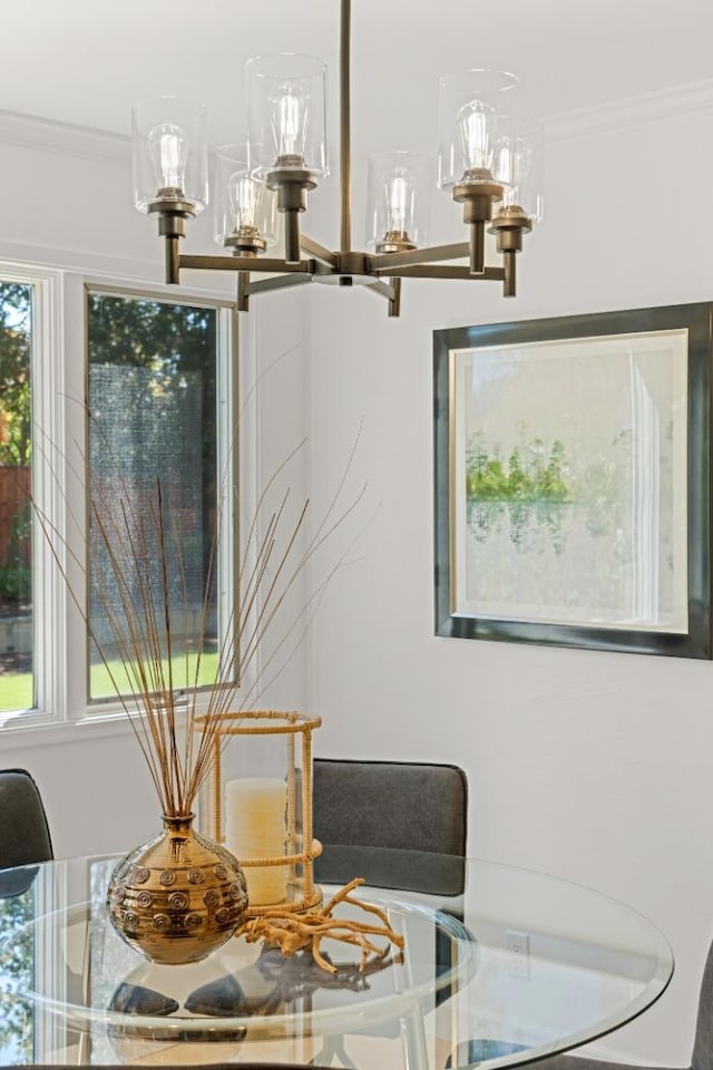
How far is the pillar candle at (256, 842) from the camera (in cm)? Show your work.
Edges: (255, 778), (257, 906)
Actual size: about 22.6 cm
Size in the image = sqrt((257 - 255)^2 + (906 - 778)^2) = 128 px
Focal length: about 1270 px
Distance from the camera = focal length * actual size / size in the image = 1270 * 22.6 / 128 = 224.2 cm
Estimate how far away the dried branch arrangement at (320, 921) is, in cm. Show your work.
Edges: (237, 933), (403, 954)
Actual size: about 27.7 cm
Size in the image = sqrt((403 - 237)^2 + (954 - 933)^2) = 167 px
Distance from the camera = focal length * actual size / size in the image = 1270 * 27.7 / 167 = 210.7 cm
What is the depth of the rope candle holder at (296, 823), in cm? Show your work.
Edges: (258, 710), (257, 915)
Actual size: about 36.2 cm
Size in the image = sqrt((258 - 257)^2 + (915 - 710)^2) = 205 px
Distance from the camera = focal length * actual size / size in the image = 1270 * 36.2 / 205 = 224.3 cm
